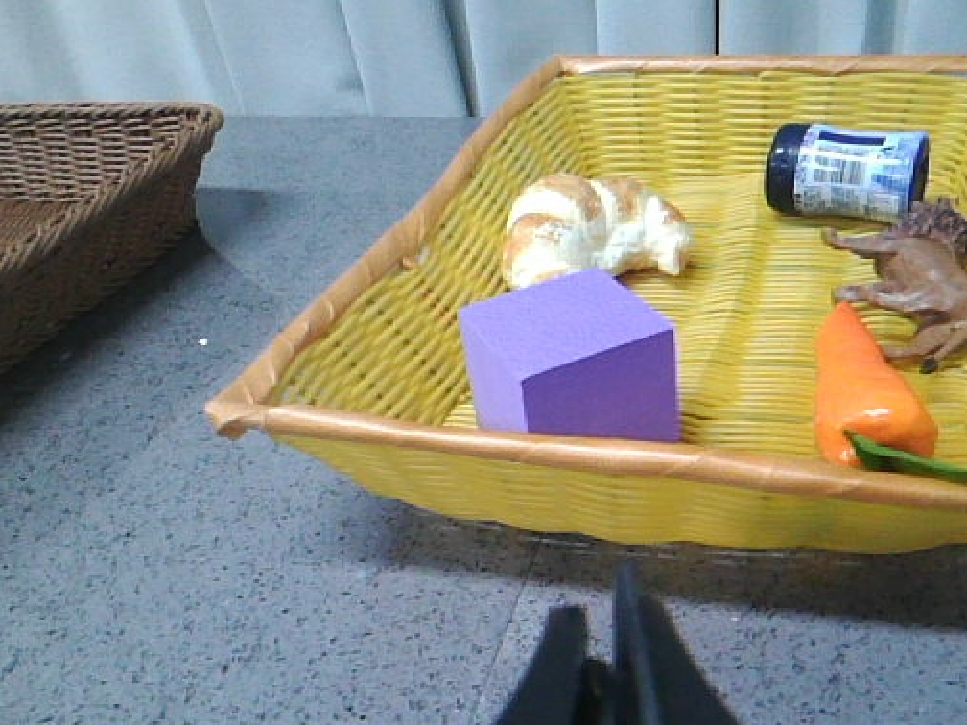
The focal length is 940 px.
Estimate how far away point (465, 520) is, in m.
0.37
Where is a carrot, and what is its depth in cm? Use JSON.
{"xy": [862, 396], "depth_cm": 32.5}
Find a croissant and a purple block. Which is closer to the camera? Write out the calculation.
Croissant: at (572, 223), depth: about 45.5 cm
Purple block: at (572, 357), depth: about 31.5 cm
Compare the depths: 31.5 < 45.5
Closer to the camera: purple block
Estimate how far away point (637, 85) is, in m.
0.57
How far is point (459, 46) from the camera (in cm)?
72.9
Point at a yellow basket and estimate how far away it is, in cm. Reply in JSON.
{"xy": [359, 382], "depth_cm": 36.9}
